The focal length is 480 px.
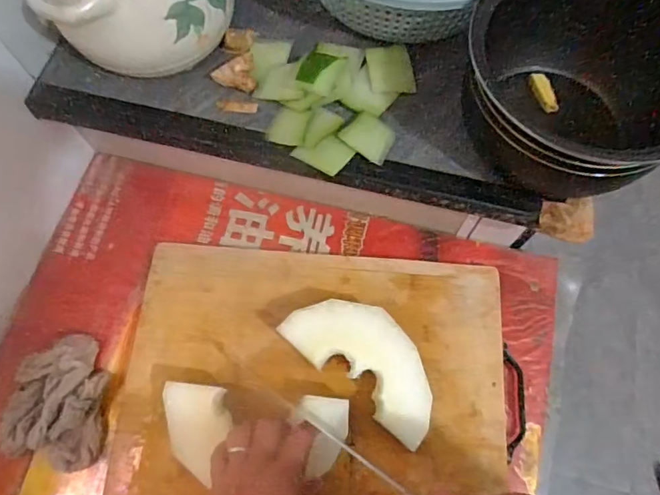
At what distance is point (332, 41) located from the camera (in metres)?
0.54

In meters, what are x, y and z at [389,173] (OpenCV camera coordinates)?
(0.059, -0.074, 0.479)

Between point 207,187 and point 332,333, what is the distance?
0.26 m

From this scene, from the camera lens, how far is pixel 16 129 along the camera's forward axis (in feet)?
1.66

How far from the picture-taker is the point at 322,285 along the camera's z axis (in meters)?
0.55

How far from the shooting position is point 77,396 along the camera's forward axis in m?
0.50

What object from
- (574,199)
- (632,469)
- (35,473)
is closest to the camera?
(574,199)

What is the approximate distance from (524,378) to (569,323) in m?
0.80

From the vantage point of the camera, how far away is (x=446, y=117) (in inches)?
19.00

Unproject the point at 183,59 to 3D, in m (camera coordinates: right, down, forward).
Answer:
(-0.141, -0.182, 0.470)

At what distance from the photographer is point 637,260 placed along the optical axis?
1254 mm

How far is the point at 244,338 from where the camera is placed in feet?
1.75

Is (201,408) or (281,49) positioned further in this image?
(281,49)

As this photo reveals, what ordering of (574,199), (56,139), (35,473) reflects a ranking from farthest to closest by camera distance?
1. (56,139)
2. (35,473)
3. (574,199)

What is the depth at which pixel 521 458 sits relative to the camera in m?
0.51

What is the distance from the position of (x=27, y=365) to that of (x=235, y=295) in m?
0.22

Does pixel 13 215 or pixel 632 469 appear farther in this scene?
pixel 632 469

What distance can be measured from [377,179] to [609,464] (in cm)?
109.5

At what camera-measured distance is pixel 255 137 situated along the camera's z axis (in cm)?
48.3

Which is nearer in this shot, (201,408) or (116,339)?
(201,408)

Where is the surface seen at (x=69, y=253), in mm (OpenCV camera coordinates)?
(-313, 7, 585)

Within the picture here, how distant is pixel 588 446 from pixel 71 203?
4.058 feet

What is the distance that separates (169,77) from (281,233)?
21.1cm
